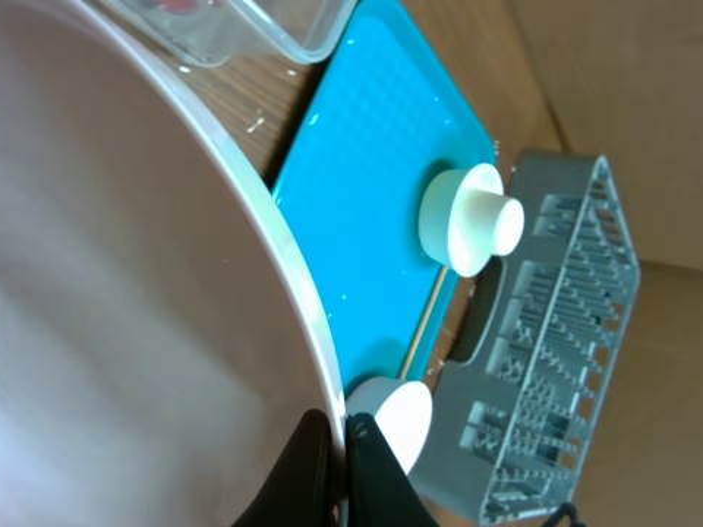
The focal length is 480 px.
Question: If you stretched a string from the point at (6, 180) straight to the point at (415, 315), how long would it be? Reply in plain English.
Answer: They're about 46.4 centimetres apart.

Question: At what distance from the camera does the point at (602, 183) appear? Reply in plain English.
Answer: It's 68.7 centimetres away.

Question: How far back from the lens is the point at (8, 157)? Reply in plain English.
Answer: Looks like 10.9 centimetres.

